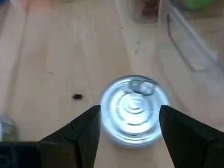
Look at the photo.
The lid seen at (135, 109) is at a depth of 6.5 inches.
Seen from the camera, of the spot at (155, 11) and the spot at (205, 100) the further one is the spot at (155, 11).
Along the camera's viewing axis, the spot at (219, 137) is 2.3 inches out.
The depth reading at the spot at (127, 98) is 6.8 inches.
